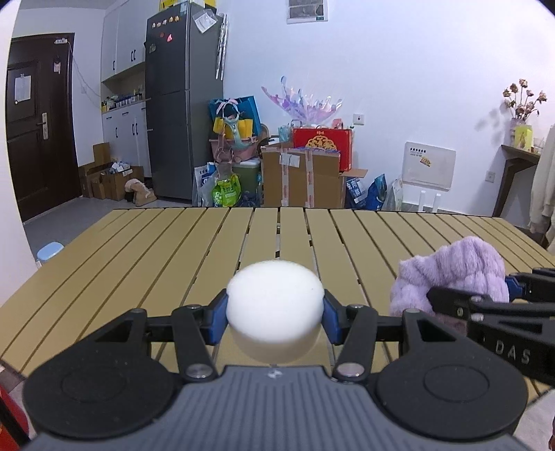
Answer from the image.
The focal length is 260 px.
Q: The spot at (446,242) is how far from the camera?
A: 0.5 m
Q: How far does the spot at (277,107) sit from the spot at (166,129)?
A: 1.0 m
Q: For this image, determine the depth of the spot at (283,122).
A: 2.0 m
Q: What is the distance between the camera and the spot at (81,279)?
A: 0.3 m
Q: What's the range from the camera to the spot at (107,177)?
A: 2.4 m
Q: Give the depth of the spot at (131,77) relative to the camera.
A: 2.3 m
